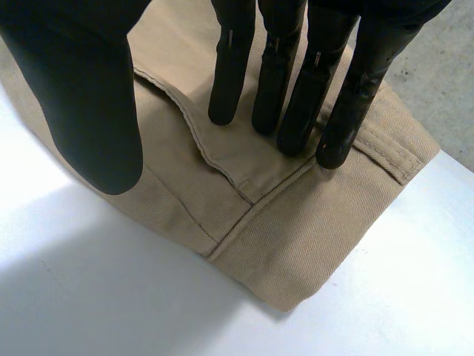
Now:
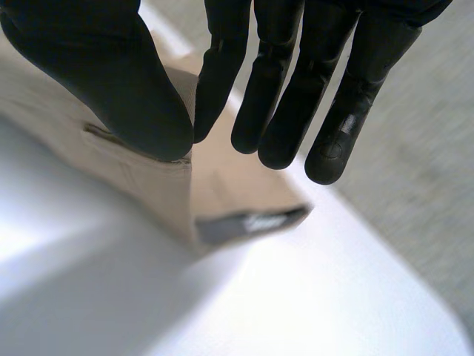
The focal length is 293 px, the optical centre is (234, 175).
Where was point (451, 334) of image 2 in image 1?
out of view
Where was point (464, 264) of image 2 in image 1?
out of view
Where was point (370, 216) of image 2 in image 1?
[457, 149]
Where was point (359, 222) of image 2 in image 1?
[445, 155]
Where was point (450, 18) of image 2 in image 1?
out of view
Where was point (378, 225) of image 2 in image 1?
[467, 157]
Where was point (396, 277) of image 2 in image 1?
out of view
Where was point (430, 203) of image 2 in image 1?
out of view
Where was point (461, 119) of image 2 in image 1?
out of view
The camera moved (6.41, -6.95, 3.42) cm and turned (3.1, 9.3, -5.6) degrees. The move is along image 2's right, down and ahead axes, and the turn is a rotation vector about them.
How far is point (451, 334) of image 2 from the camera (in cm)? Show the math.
In image 1: out of view, so can't triangulate
Depth by eye ≈ 52.8 cm
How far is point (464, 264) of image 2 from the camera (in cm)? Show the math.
In image 1: out of view, so can't triangulate
Depth by eye ≈ 56.8 cm
